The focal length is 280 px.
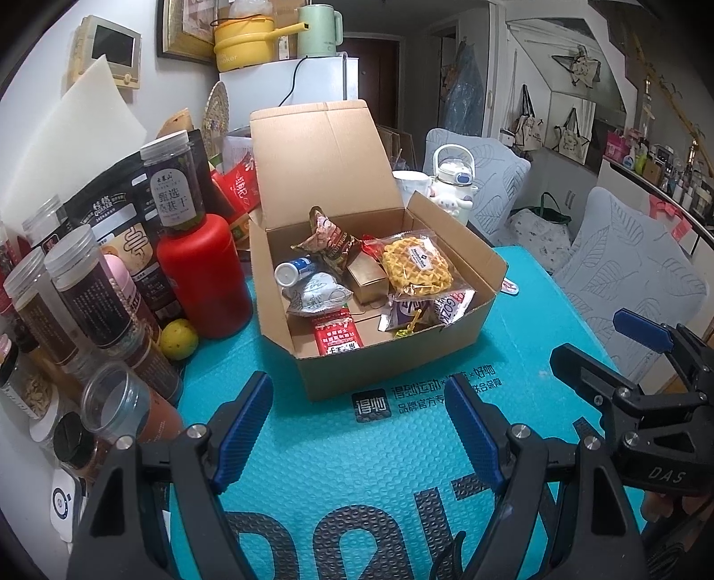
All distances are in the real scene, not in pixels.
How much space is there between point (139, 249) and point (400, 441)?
1.311 feet

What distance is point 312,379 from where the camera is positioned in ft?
0.84

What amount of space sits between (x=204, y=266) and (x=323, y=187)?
226mm

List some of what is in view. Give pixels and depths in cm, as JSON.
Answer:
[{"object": "snacks", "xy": [417, 263], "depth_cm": 32.6}, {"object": "yellow-green citrus fruit", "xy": [179, 338], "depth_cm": 30.1}, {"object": "open cardboard box", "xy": [393, 366], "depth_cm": 28.7}, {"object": "red bottle", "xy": [203, 272], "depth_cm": 27.9}]

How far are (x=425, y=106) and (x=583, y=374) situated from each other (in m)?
3.50

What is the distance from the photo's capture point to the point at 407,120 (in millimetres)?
3043

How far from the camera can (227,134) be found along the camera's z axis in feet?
1.57

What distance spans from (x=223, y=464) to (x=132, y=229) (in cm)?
36.0

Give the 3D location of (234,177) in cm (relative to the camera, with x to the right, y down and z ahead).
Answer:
(-25.4, -26.0, 49.0)

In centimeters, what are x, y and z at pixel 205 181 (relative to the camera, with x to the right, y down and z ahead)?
(-21.5, -17.2, 32.1)

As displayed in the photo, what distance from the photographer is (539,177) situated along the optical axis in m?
1.72

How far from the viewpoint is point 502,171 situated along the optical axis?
583 mm

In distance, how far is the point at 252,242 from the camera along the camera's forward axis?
308 mm

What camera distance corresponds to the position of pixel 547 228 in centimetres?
142.5

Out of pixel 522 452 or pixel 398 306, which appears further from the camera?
pixel 398 306

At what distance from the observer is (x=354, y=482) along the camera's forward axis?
22.1 cm

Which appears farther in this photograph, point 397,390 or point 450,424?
point 397,390

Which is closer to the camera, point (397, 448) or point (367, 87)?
point (397, 448)
